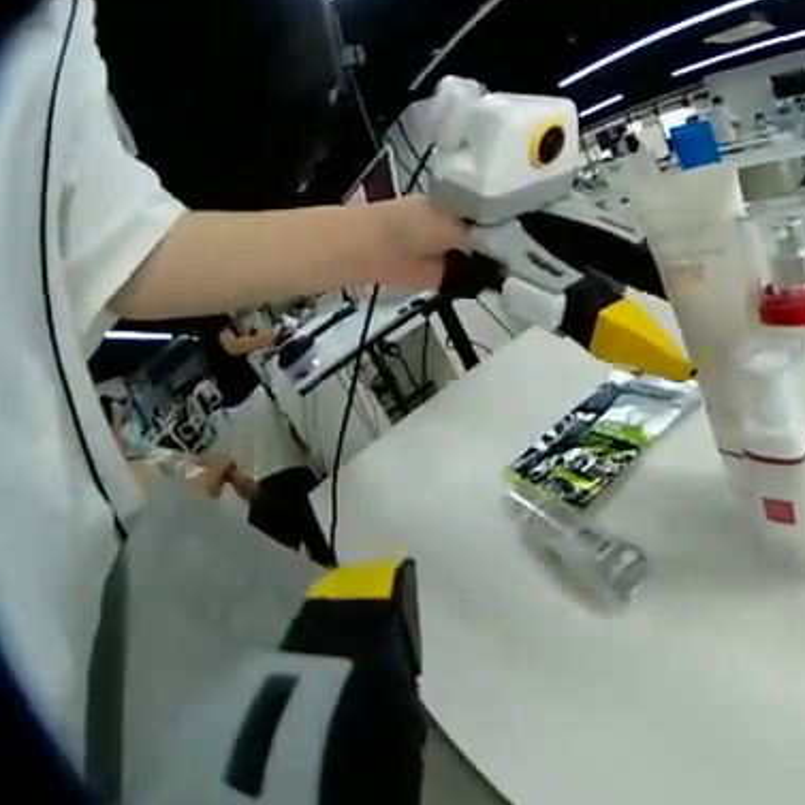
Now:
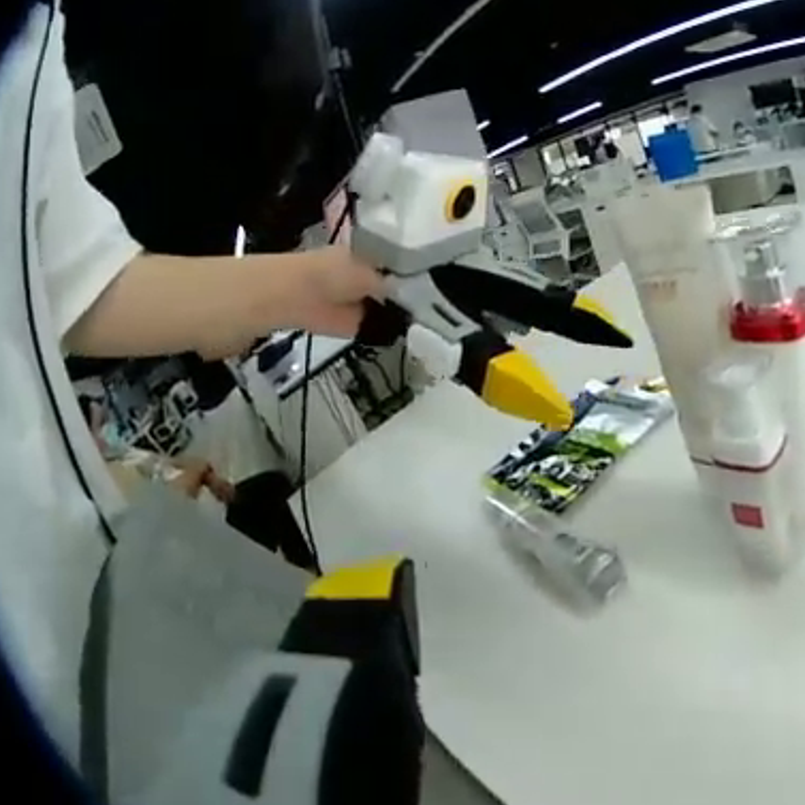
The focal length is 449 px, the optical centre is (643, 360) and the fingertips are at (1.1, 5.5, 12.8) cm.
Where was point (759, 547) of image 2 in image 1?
[791, 544]
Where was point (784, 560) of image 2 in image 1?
out of view
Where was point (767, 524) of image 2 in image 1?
[800, 519]
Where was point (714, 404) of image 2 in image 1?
[745, 392]
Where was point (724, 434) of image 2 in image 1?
[756, 425]
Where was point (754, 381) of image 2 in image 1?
[788, 366]
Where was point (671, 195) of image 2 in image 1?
[695, 173]
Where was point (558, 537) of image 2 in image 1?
[581, 533]
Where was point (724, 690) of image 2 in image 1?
[751, 694]
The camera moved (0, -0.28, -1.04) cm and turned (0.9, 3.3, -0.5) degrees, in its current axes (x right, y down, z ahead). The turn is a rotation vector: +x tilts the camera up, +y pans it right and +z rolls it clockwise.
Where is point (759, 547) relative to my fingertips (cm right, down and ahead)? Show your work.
Same point in image 1: (791, 544)
Lens distortion: too large to triangulate
Estimated depth ≈ 19.6 cm
Right of the camera ≈ 5.5 cm
Down from the camera ≈ 8.9 cm
From the fingertips = (right, down, depth) − fingertips = (5.5, 8.9, 19.6) − (1.1, 5.5, 12.8) = (4.4, 3.4, 6.8) cm
Between the fingers? no
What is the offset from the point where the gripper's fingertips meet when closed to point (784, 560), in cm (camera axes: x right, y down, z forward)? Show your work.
Same point in image 1: out of view, so can't triangulate
Estimated depth ≈ 20.1 cm
Right of the camera ≈ 7.1 cm
Down from the camera ≈ 10.0 cm
From the fingertips = (right, down, depth) − fingertips = (7.1, 10.0, 20.1) − (1.1, 5.5, 12.8) = (6.0, 4.5, 7.3) cm
Between the fingers? no
